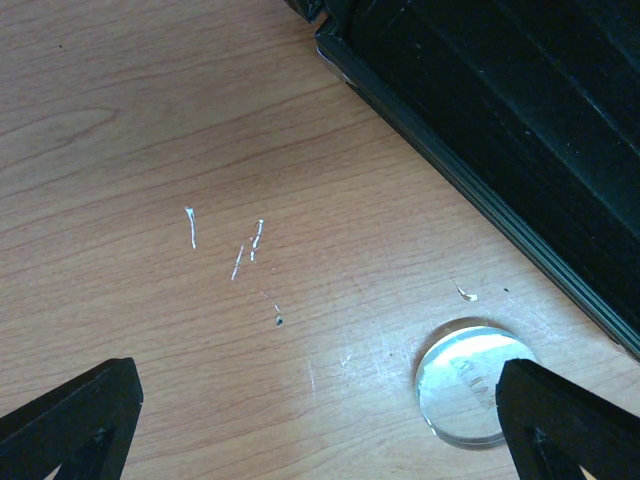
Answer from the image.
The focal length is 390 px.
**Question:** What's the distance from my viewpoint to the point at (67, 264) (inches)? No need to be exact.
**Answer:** It's about 7 in away.

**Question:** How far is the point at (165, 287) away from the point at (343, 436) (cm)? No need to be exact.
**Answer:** approx 12 cm

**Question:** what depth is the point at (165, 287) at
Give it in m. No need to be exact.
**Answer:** Depth: 0.18 m.

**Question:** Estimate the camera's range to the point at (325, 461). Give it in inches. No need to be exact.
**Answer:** Roughly 8 in from the viewpoint.

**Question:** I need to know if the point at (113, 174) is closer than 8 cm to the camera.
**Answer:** nope

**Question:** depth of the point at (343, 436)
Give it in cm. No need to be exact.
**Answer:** That's 20 cm.

